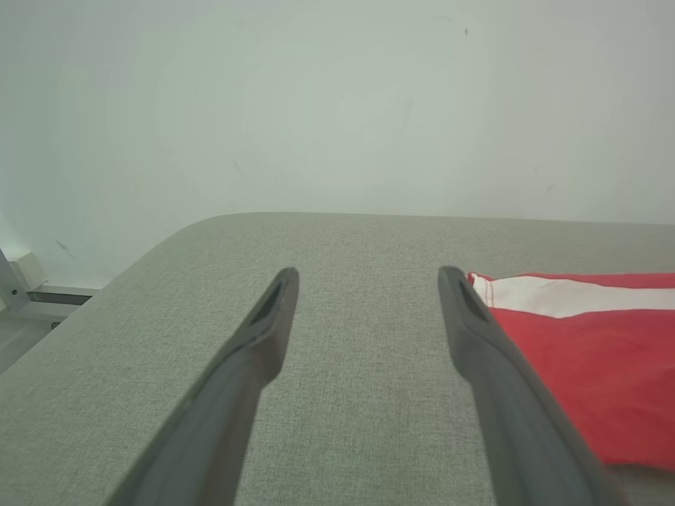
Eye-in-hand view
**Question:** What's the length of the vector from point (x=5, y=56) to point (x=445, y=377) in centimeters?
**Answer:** Point (x=5, y=56) and point (x=445, y=377) are 92.5cm apart.

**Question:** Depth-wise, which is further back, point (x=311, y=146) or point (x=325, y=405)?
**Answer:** Between point (x=311, y=146) and point (x=325, y=405), the more distant from the lens is point (x=311, y=146).

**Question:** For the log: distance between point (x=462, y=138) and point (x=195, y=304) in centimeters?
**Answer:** The straight-line distance between point (x=462, y=138) and point (x=195, y=304) is 51.9cm.

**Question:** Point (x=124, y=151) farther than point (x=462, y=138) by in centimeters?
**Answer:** Compared with point (x=462, y=138), point (x=124, y=151) is farther from the lens by 9.6cm.

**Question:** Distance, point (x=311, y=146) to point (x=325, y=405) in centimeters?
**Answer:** The direct distance between point (x=311, y=146) and point (x=325, y=405) works out to 52.2cm.

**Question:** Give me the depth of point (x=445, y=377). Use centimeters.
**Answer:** Point (x=445, y=377) is at a depth of 23.2cm.

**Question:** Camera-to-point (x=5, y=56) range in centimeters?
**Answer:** Seen from the camera, point (x=5, y=56) lies at a depth of 64.6cm.

